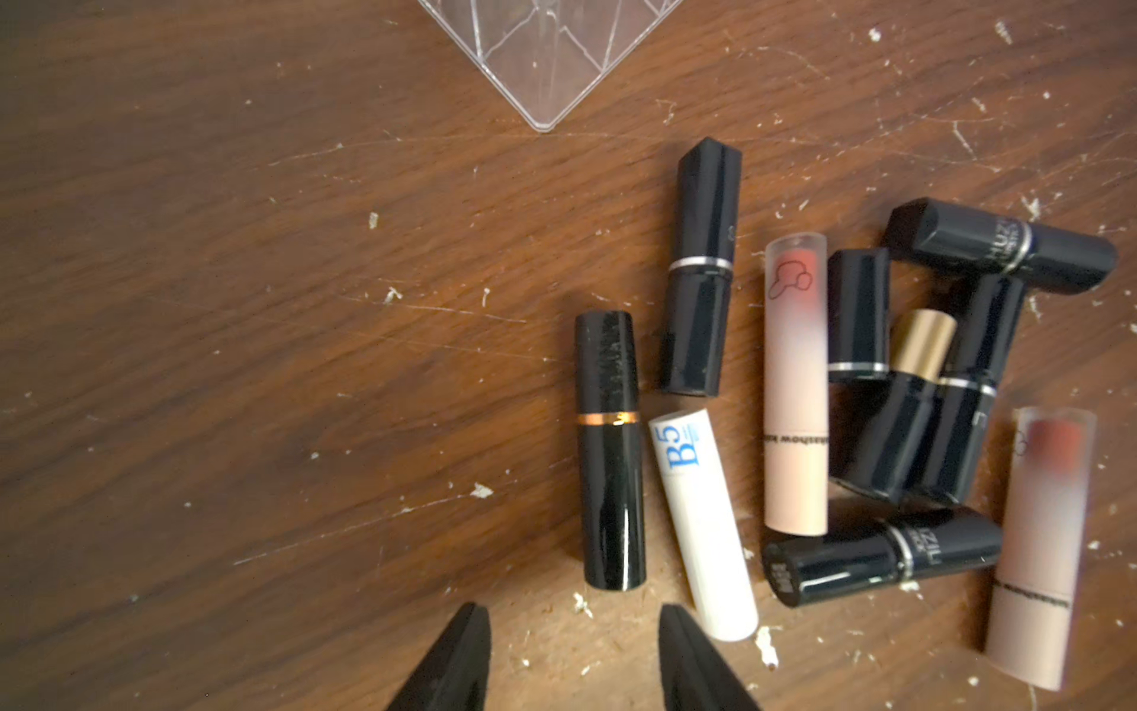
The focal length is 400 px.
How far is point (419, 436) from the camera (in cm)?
13.3
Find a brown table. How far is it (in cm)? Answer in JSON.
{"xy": [246, 307], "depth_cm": 12.8}
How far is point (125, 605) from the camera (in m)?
0.122
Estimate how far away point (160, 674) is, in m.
0.123
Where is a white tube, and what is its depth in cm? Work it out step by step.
Position in the image: (705, 528)
Edges: (676, 412), (734, 642)
Span in the image = sqrt((734 - 676)^2 + (642 - 412)^2) = 237 px
True span: about 7.0 cm
Distance = focal length * true span / span in the image = 400 * 7.0 / 237 = 11.8 cm
